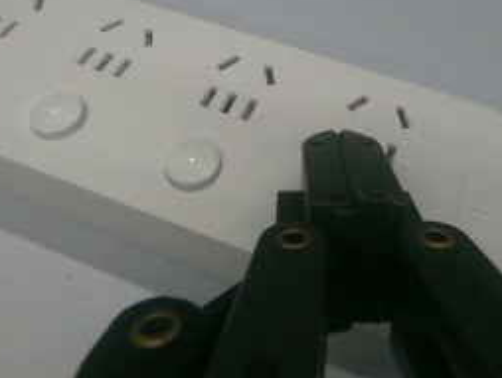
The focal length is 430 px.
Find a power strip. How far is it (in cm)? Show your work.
Position in the image: (117, 107)
Edge pixels: (170, 254), (236, 32)
Apparent span = √((236 - 170)² + (254 - 32)²) = 232 px
Real span ≈ 7.1 cm
Depth = focal length · real span / apparent span = 430 · 7.1 / 232 = 13.2 cm
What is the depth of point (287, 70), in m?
0.132
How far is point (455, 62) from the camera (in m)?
0.183
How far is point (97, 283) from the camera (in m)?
0.125
